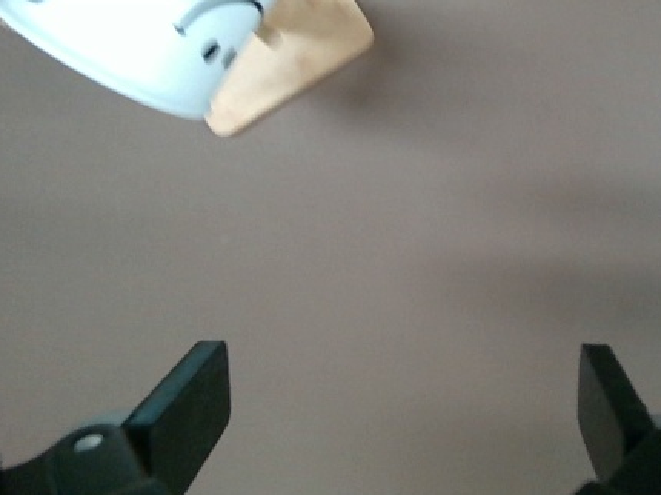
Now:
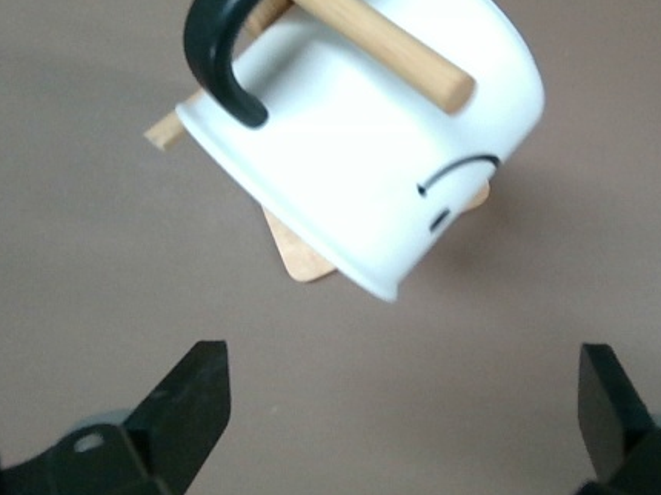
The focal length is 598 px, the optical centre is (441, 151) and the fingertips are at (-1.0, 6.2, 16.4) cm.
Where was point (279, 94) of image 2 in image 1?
out of view
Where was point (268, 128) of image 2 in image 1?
out of view
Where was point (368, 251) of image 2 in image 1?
[161, 84]
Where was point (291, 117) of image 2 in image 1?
out of view
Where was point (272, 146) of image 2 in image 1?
[59, 14]
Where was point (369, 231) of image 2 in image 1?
[155, 67]
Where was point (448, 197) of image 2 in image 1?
[211, 32]
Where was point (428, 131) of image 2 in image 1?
out of view
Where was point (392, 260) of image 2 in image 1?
[183, 87]
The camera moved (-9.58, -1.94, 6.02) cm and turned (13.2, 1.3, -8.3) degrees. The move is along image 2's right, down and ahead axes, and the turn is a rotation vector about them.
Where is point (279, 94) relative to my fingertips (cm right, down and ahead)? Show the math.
Match in image 1: out of view, so can't triangulate
Depth: about 16.5 cm
Right of the camera = (x - centre x) * depth / focal length = (279 - 441) * 16.5 / 598 = -4.5 cm
Down from the camera = (y - centre y) * depth / focal length = (94 - 151) * 16.5 / 598 = -1.6 cm
Offset = (right, down, depth) - fingertips = (-4.5, -1.6, 16.5) - (-1.0, 6.2, 16.4) = (-3.5, -7.8, 0.1) cm
Between the fingers? no
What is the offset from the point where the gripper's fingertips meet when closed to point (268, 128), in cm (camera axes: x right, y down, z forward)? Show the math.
Match in image 1: out of view, so can't triangulate
Depth: about 16.2 cm
Right of the camera = (x - centre x) * depth / focal length = (268 - 441) * 16.2 / 598 = -4.7 cm
Down from the camera = (y - centre y) * depth / focal length = (128 - 151) * 16.2 / 598 = -0.6 cm
Offset = (right, down, depth) - fingertips = (-4.7, -0.6, 16.2) - (-1.0, 6.2, 16.4) = (-3.7, -6.8, -0.2) cm
Between the fingers? no
